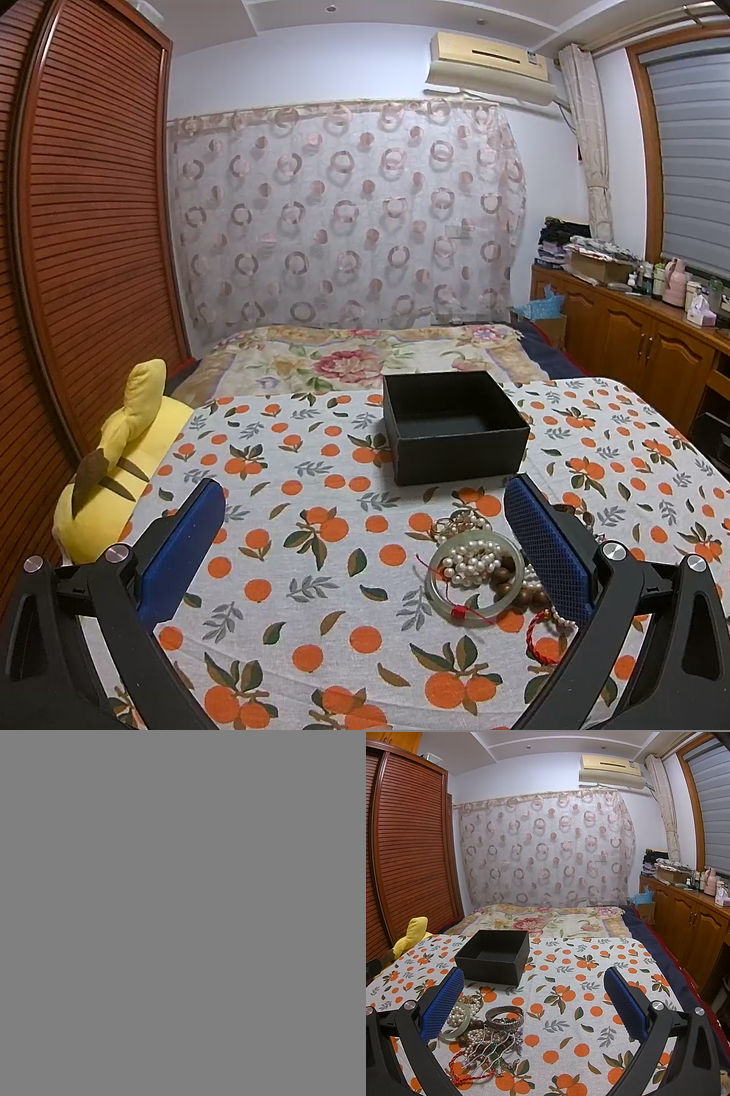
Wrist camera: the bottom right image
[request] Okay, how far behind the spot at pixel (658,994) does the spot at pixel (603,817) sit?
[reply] Relative to the spot at pixel (658,994), the spot at pixel (603,817) is further back by 161.7 cm.
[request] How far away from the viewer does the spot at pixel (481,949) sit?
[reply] By my estimate, the spot at pixel (481,949) is 41.0 cm from the camera.
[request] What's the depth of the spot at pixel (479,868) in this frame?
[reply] The image puts the spot at pixel (479,868) at a depth of 217.6 cm.
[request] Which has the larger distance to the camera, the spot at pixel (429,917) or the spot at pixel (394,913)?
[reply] In terms of distance to the camera, between the spot at pixel (429,917) and the spot at pixel (394,913) the larger belongs to the spot at pixel (429,917).
